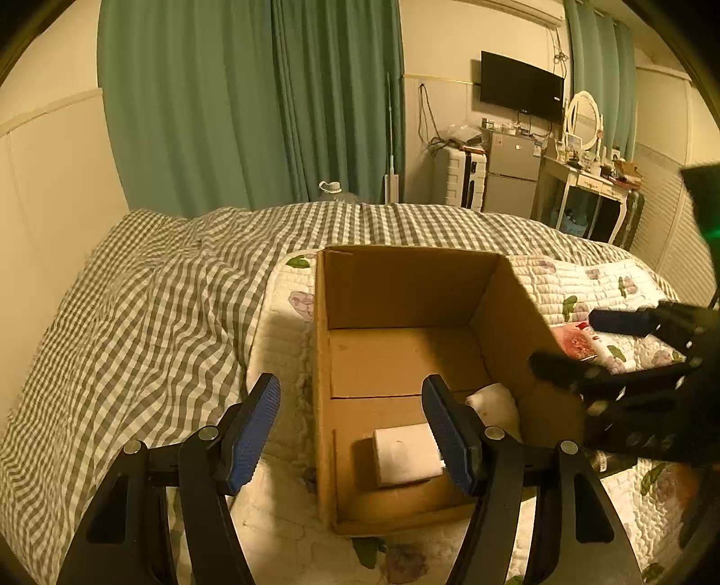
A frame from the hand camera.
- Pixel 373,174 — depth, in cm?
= 204.0
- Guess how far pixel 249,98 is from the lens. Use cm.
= 120.4
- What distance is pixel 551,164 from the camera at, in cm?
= 144.9
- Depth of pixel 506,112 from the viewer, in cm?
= 143.2
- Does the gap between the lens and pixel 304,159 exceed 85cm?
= yes
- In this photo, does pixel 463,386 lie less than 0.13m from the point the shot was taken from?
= no
